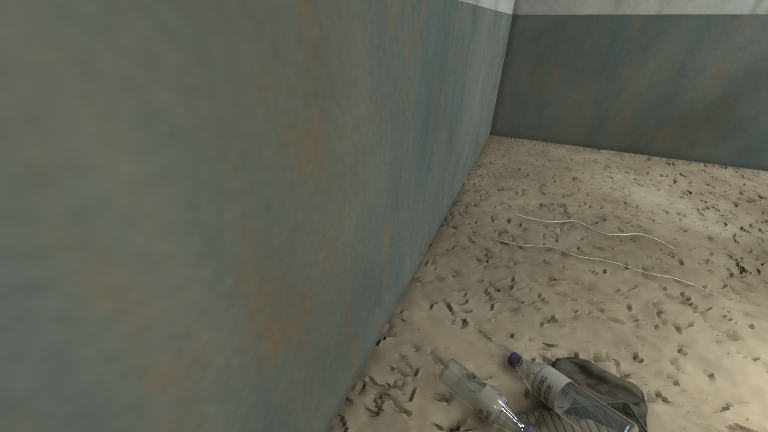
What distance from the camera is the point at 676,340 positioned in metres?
0.81

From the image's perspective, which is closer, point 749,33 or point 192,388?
point 192,388

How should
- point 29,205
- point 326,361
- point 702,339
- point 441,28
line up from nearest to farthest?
point 29,205 < point 326,361 < point 441,28 < point 702,339

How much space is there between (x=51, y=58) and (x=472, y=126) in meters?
1.46

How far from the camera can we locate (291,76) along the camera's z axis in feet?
1.00

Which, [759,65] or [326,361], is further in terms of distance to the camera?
[759,65]

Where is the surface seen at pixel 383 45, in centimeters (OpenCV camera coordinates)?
(-0.1, -25.7, 46.3)

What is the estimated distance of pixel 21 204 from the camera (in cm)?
15.4

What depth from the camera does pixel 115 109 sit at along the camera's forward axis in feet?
0.59

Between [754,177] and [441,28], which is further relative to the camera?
[754,177]

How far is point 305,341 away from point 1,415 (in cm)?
31.0

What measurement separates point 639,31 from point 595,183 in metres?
0.91

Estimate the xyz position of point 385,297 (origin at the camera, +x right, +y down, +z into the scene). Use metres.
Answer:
(0.004, 0.207, 0.777)

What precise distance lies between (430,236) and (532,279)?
1.190 feet

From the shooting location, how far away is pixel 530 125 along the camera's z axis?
7.033 ft

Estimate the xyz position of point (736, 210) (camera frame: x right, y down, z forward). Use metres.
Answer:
(1.584, -0.025, 1.377)

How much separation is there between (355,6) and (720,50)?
2257mm

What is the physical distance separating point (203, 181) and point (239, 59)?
10.2 cm

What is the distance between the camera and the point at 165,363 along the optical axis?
24.9 cm

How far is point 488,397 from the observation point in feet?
2.04

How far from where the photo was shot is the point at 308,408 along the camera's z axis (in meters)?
0.51

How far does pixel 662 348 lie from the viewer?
2.579 feet

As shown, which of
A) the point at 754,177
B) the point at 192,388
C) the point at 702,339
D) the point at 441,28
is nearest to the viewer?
the point at 192,388
